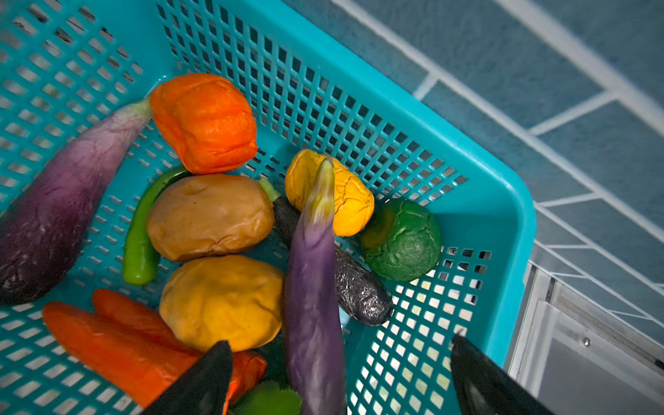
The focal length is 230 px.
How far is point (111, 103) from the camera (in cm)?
19.1
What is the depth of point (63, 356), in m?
0.145
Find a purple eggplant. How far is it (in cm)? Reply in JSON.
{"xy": [312, 326], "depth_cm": 15.9}
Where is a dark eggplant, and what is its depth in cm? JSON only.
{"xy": [363, 296], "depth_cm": 18.7}
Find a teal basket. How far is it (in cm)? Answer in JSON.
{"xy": [86, 55], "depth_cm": 17.2}
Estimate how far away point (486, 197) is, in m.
0.169
